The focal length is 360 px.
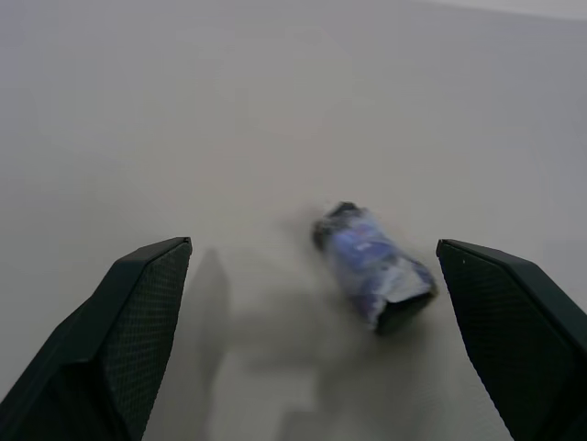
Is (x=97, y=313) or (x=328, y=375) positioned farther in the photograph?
(x=328, y=375)

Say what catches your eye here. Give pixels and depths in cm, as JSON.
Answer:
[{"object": "small bluish crumpled scrap", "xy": [371, 266], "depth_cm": 9.2}]

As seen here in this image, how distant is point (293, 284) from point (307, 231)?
0.060 ft

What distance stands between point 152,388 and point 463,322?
0.235ft

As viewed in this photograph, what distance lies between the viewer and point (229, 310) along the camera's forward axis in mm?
104

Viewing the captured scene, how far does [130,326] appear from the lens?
64mm

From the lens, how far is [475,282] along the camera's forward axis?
0.267 ft

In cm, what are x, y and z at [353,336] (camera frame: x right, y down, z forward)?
(1.8, 3.1, 10.0)

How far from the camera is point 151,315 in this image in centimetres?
7.3

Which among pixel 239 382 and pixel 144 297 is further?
pixel 239 382

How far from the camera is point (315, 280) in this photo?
0.356 ft

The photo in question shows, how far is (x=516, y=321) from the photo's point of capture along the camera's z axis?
67 mm

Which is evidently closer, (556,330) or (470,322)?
(556,330)

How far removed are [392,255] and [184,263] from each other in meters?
0.053

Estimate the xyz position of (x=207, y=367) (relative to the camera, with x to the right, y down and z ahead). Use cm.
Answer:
(-2.2, 3.8, 9.5)

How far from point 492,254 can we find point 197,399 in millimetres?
79

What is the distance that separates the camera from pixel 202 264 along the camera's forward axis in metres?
0.110

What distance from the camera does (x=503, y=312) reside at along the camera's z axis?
0.071m
